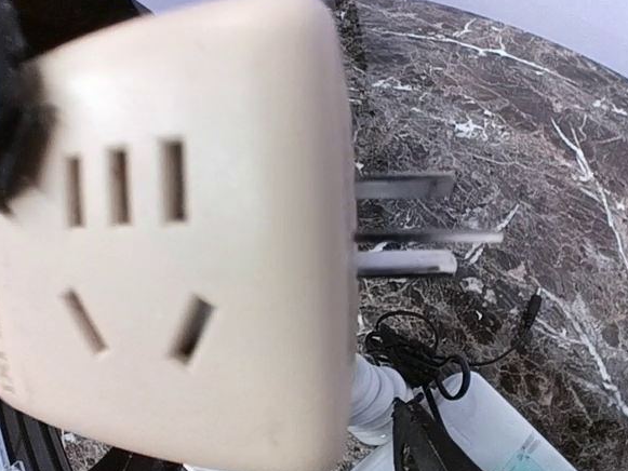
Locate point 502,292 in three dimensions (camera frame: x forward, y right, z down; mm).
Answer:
(232, 130, 39)

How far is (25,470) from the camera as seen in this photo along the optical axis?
211 millimetres

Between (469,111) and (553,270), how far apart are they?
0.180 metres

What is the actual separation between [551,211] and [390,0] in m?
0.444

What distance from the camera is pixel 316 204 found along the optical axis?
33 millimetres

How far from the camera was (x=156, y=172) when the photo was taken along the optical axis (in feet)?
0.105

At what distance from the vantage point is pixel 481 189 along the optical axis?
0.280m

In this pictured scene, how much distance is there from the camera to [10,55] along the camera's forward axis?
0.096 ft

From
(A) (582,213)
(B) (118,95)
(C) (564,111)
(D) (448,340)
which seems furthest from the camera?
(C) (564,111)

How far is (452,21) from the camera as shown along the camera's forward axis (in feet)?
1.440

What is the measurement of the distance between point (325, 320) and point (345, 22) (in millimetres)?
560

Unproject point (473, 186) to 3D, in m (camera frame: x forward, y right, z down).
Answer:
(0.283, 0.131, -0.040)

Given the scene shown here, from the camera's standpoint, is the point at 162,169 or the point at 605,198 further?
the point at 605,198

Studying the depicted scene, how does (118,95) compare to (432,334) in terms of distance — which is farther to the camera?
(432,334)

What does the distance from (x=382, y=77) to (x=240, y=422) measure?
0.415 metres

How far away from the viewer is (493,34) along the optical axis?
40.6 cm

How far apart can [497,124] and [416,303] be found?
19.8 centimetres

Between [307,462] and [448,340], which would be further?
[448,340]

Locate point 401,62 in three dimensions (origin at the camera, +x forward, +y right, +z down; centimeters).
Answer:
(40.1, 10.6, -20.5)

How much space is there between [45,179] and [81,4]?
0.283ft

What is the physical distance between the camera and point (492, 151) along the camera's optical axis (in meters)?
0.299

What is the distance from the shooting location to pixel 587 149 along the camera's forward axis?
0.909ft

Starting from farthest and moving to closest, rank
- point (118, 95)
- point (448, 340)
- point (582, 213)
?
point (582, 213) > point (448, 340) > point (118, 95)
